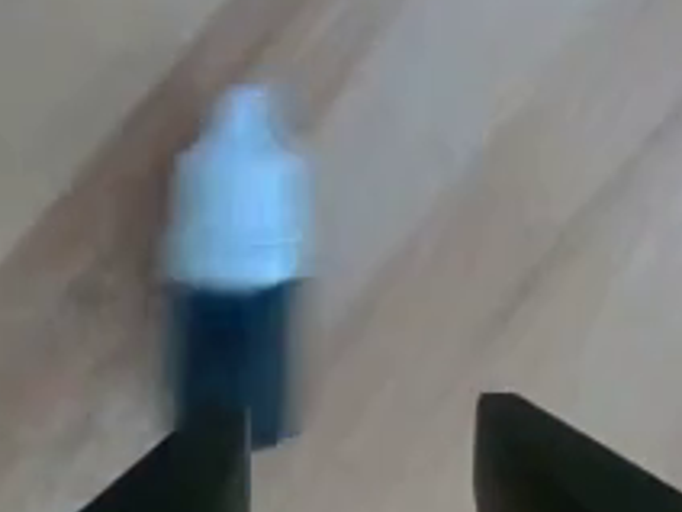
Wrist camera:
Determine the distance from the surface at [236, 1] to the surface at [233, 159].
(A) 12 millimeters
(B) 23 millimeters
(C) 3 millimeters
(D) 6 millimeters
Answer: B
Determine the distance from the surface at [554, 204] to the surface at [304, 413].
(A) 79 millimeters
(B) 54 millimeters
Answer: B
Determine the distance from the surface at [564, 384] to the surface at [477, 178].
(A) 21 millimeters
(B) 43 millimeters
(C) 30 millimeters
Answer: B
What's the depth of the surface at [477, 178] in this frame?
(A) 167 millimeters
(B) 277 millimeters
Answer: A
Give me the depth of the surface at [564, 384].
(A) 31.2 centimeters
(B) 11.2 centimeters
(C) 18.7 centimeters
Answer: C
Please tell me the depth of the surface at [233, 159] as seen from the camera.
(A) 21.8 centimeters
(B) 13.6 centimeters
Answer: B
